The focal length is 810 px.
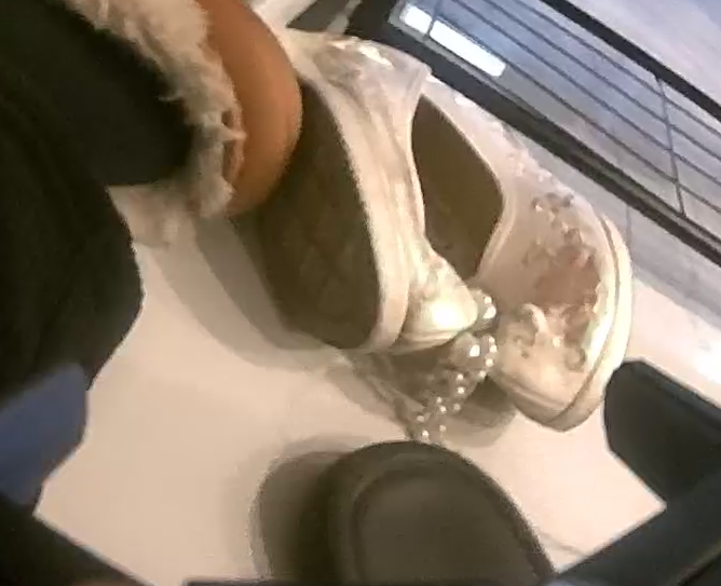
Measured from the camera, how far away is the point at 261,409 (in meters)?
0.307

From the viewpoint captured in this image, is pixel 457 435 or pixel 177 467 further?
pixel 457 435

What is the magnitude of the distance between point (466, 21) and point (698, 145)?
0.292 metres

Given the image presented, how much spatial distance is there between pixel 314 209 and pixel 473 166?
0.335 ft

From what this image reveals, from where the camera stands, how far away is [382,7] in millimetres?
452

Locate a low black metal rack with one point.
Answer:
[713, 133]

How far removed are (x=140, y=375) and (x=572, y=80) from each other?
1.824 feet

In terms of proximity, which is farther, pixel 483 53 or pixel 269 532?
pixel 483 53

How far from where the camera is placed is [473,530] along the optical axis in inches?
10.99

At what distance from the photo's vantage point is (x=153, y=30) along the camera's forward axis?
0.280 metres

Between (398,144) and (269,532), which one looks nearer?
(269,532)

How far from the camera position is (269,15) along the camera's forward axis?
36.6cm

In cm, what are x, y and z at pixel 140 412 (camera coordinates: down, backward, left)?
(4.4, -27.8, 7.8)

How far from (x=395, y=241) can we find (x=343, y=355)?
0.234ft

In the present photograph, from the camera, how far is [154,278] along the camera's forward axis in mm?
323

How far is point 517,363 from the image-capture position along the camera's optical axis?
1.029ft

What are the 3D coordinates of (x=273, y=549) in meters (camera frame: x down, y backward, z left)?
(0.090, -0.267, 0.029)

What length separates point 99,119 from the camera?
282 mm
